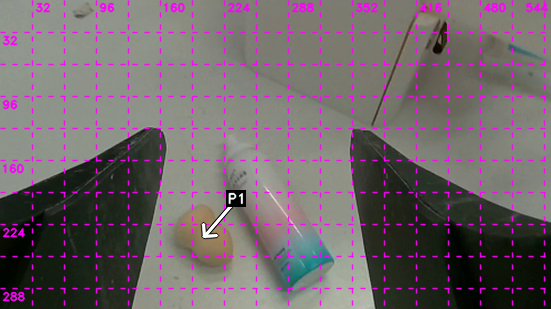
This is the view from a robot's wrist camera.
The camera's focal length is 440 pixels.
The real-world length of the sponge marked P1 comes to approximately 0.056 m.
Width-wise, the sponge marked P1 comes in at 0.036 m.
